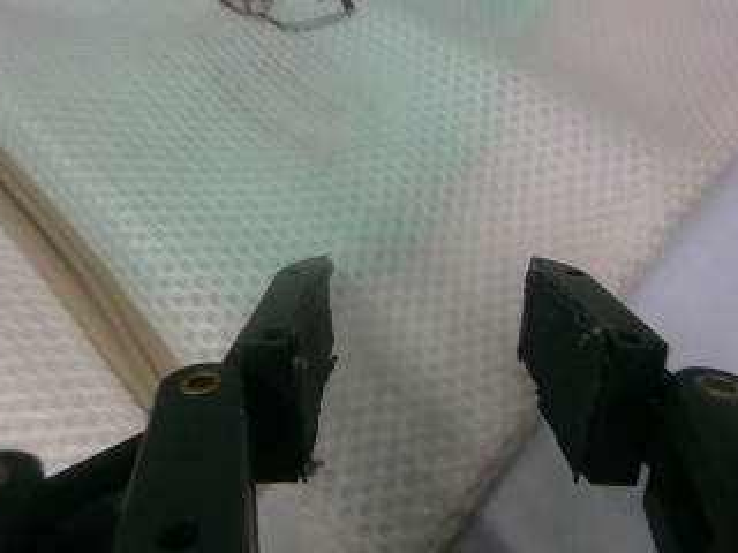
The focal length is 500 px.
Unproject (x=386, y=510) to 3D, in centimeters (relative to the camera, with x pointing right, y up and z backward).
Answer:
(0.3, -4.3, -9.2)

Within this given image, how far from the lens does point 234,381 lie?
0.228 ft

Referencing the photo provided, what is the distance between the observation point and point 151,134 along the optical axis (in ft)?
0.552

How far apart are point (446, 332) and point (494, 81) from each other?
0.101 metres

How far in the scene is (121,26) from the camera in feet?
0.659

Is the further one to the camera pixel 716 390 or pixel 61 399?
pixel 61 399

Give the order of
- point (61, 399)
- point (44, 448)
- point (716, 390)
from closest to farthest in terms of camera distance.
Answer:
point (716, 390)
point (44, 448)
point (61, 399)

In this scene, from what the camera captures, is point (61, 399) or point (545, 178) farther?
point (545, 178)

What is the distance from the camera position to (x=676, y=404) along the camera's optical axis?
2.47 inches

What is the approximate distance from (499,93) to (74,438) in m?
0.156

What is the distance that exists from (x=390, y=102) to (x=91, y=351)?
0.120m

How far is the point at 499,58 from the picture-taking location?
0.180 meters

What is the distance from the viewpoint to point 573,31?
7.53 inches

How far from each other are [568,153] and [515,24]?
72mm

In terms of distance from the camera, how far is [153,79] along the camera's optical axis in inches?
7.31

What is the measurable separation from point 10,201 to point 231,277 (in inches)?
3.53

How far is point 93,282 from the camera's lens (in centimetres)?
13.8

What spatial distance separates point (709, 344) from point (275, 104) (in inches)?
5.94

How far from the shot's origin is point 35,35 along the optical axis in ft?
0.654

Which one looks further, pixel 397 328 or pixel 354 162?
pixel 354 162

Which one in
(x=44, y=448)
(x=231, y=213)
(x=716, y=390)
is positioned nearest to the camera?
(x=716, y=390)

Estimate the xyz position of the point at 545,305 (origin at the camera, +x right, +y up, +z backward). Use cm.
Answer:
(3.2, -0.5, -9.0)

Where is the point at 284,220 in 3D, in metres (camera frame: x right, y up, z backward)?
(-0.024, 0.016, -0.143)
